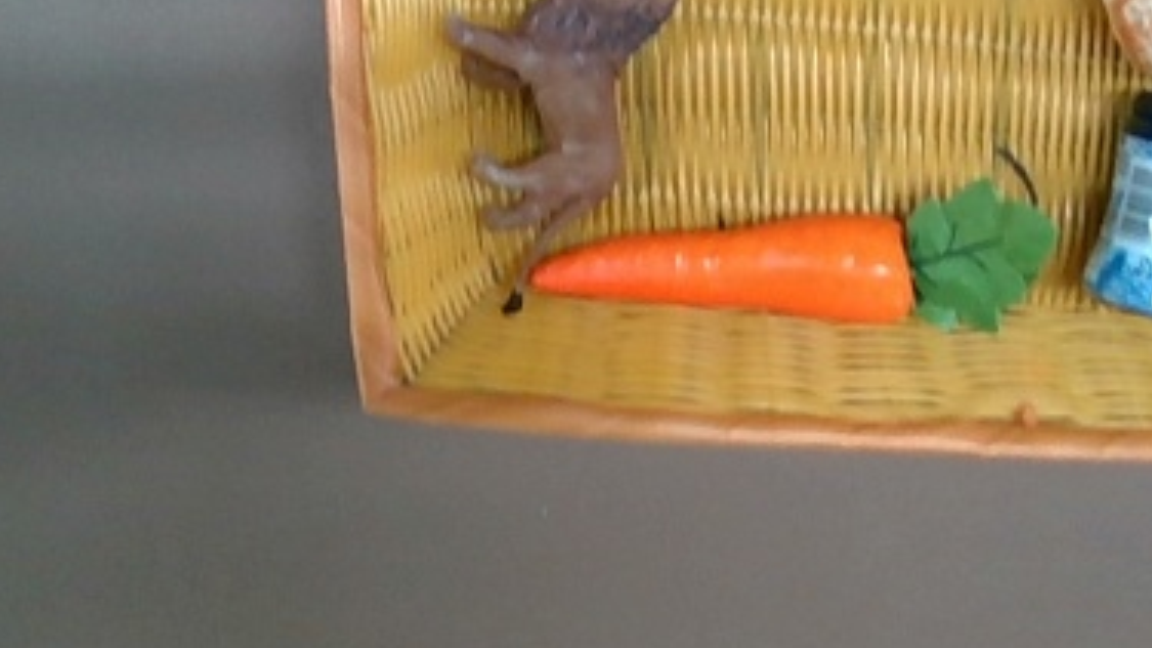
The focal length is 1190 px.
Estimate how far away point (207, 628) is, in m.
0.500
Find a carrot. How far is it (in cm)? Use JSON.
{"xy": [837, 268], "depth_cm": 43.5}
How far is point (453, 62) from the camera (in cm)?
43.0
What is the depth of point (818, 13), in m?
0.443
